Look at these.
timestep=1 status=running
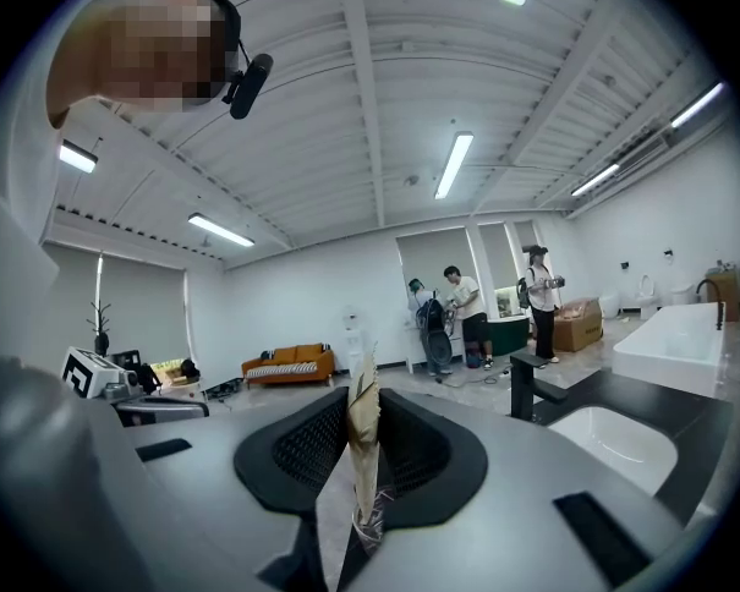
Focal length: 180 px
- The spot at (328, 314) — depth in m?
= 3.48
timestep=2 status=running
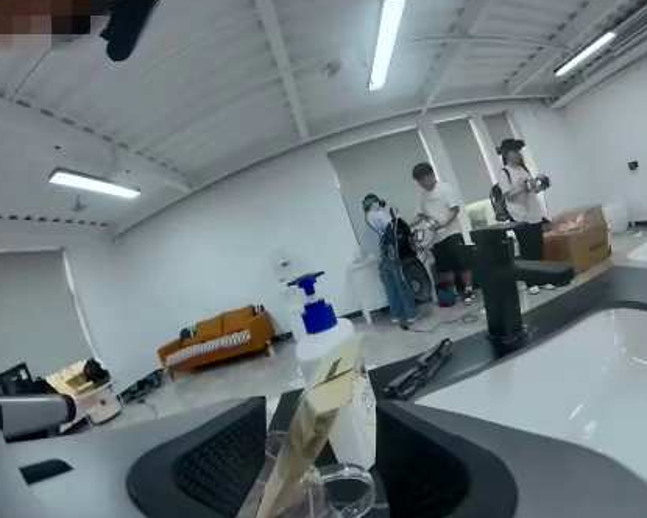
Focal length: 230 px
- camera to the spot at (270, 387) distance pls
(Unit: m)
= 2.01
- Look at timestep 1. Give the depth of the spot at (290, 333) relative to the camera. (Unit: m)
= 3.51
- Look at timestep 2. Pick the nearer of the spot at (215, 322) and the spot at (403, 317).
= spot at (403, 317)
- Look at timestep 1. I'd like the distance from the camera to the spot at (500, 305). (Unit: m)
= 3.46
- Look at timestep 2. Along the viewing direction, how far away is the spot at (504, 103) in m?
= 3.22
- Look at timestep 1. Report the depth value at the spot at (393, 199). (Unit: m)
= 2.87
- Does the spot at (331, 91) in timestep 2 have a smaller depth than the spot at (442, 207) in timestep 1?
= yes
